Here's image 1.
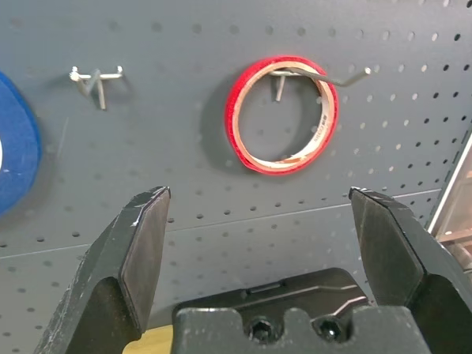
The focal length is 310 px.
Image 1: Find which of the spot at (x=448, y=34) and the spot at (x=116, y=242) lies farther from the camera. The spot at (x=448, y=34).
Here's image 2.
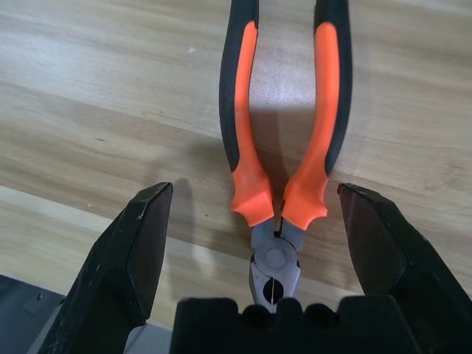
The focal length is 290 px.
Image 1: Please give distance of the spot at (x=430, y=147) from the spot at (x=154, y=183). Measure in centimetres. 27.1 cm.
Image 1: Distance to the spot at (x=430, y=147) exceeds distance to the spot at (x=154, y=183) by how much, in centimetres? 7.3 cm.
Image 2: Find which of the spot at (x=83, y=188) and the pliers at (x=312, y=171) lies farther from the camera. The spot at (x=83, y=188).
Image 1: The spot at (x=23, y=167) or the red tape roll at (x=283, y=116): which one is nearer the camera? The spot at (x=23, y=167).
